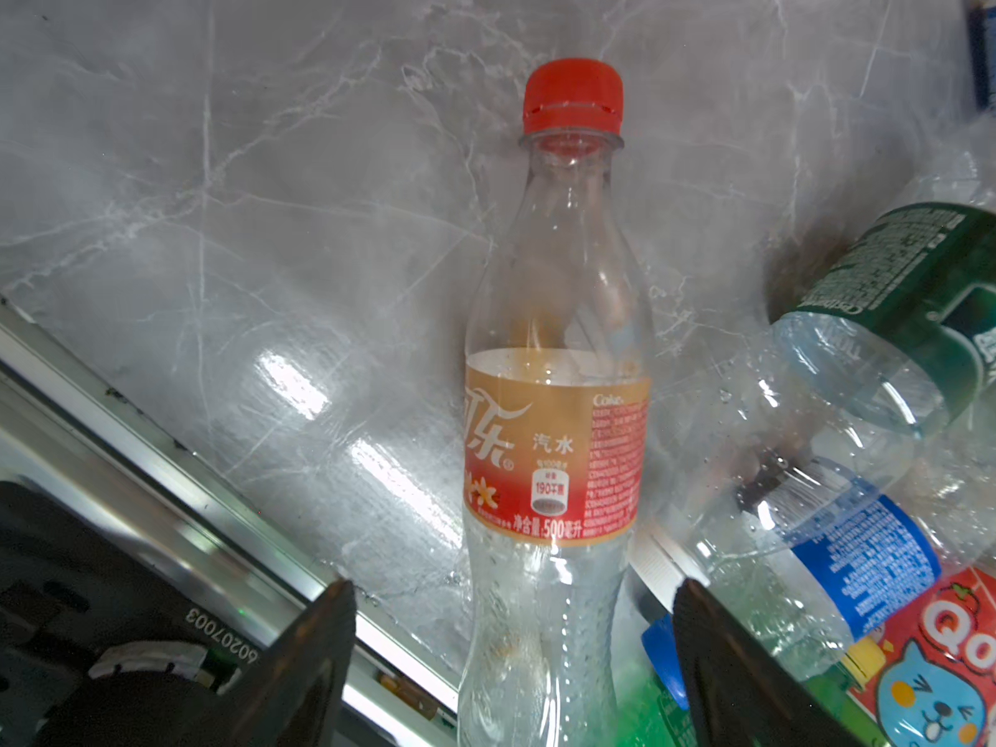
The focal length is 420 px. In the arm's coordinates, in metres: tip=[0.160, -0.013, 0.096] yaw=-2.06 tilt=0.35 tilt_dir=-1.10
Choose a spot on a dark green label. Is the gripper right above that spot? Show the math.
Dark green label: at (948, 278)
Going straight down, the gripper lands at: (490, 526)
Offset right in the picture ~ 0.153 m
Offset up in the picture ~ 0.069 m
Picture right, in the arm's axes = (cos(yaw), sin(yaw)) = (cos(-2.06), sin(-2.06)) = (-0.470, -0.883)
Picture up, in the arm's axes = (-sin(yaw), cos(yaw)) = (0.883, -0.470)
Move = offset right * picture right + offset up * picture up = 0.153 * (-0.470, -0.883) + 0.069 * (0.883, -0.470) = (-0.011, -0.168) m
Target = tip + move = (0.160, -0.013) + (-0.011, -0.168) = (0.149, -0.181) m
Length of the move = sqrt((-0.011)**2 + (-0.168)**2) = 0.168 m
Lined up (within 0.02 m)? 0.168 >= 0.02, so no
